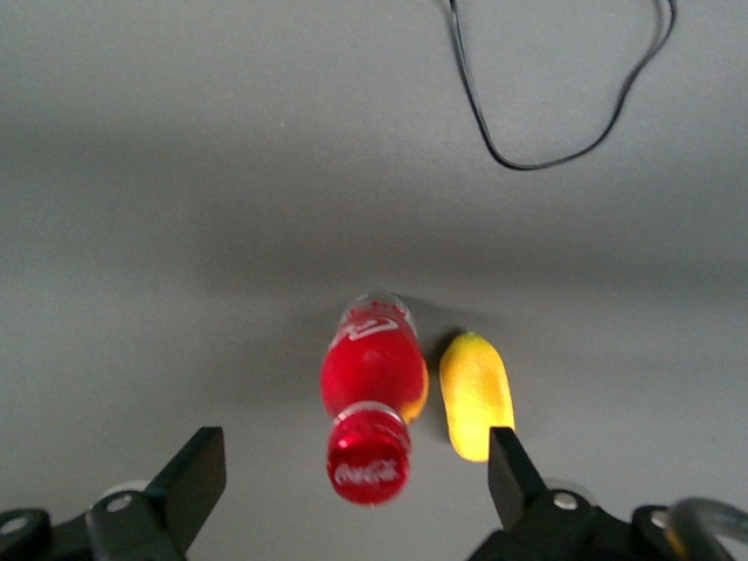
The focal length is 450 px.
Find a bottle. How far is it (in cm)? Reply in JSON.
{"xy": [375, 374], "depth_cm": 19.6}
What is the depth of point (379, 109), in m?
0.302
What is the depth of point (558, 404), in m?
0.327
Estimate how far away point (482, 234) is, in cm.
31.2
